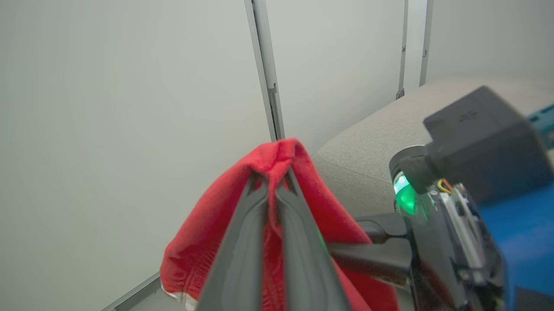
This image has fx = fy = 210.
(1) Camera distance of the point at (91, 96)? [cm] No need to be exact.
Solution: The range from the camera to the point at (91, 96) is 45 cm.
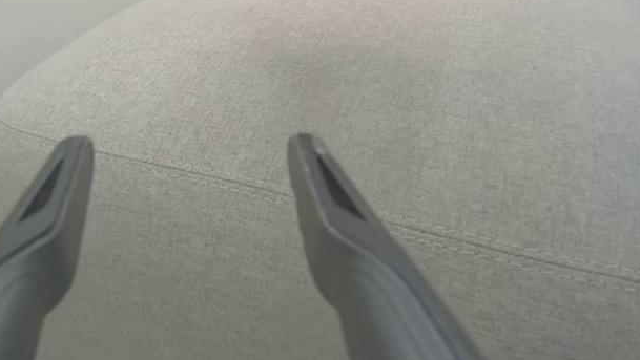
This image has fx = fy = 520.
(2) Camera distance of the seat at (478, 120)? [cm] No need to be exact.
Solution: The range from the camera to the seat at (478, 120) is 32 cm.
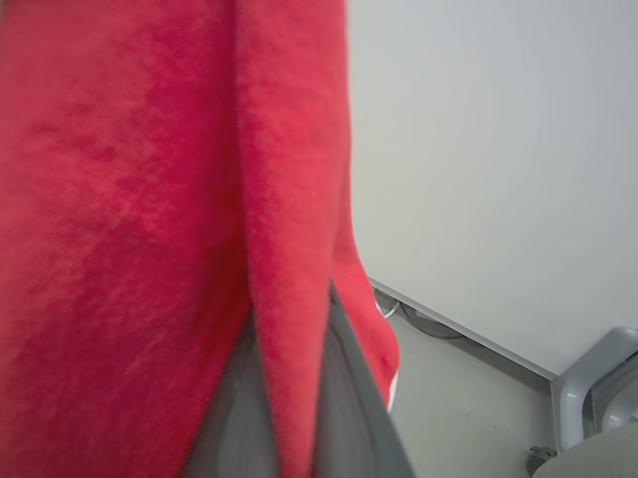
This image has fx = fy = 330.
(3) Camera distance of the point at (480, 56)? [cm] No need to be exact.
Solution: The range from the camera to the point at (480, 56) is 47 cm.
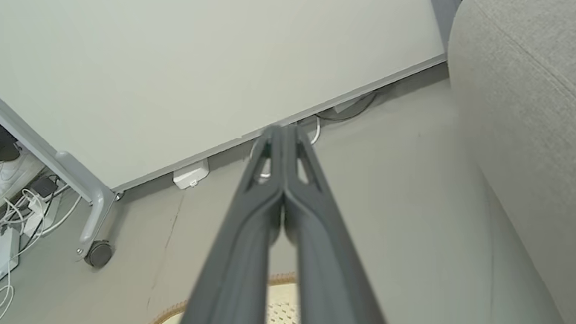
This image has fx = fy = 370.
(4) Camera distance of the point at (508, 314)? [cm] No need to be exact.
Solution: The range from the camera to the point at (508, 314) is 48 cm.
